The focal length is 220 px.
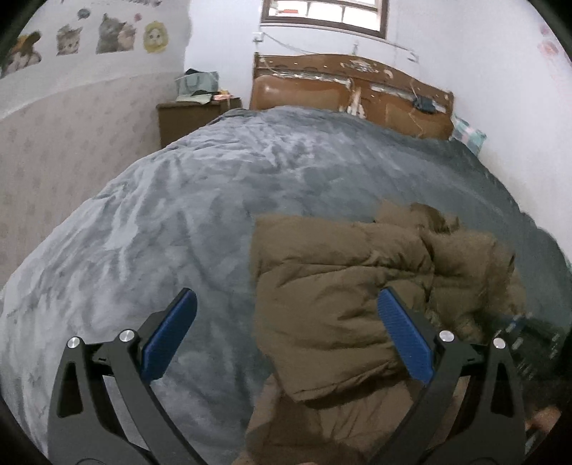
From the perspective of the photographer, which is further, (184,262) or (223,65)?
(223,65)

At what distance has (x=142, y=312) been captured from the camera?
0.220 meters

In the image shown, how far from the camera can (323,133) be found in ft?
3.560

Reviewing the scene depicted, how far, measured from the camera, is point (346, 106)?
1528 millimetres

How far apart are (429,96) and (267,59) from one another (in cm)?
148.3

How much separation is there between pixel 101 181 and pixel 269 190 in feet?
4.431

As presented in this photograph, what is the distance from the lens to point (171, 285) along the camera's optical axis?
265 millimetres

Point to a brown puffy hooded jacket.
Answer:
[343, 293]

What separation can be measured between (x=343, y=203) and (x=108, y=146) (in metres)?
1.537

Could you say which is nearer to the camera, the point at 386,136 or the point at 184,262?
the point at 184,262

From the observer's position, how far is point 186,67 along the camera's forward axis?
1.592 meters

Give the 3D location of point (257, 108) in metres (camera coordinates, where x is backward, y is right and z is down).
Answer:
(-1.644, -0.223, -1.009)

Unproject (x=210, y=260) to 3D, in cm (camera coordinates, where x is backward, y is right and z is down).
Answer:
(-31.6, -11.1, 4.6)

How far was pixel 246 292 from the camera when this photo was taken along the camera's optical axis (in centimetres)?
27.6

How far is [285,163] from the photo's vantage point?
2.249 feet

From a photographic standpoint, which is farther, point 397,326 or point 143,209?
point 143,209

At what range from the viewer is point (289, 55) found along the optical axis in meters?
1.478

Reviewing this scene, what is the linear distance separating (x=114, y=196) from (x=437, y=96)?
235.4 centimetres

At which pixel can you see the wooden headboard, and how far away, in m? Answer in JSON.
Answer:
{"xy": [350, 93], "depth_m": 1.501}

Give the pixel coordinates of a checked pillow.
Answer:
(468, 138)

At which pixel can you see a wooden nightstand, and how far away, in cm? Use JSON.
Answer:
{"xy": [190, 114], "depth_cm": 148.3}

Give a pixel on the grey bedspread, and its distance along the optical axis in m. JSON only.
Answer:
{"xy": [186, 222], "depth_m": 0.375}
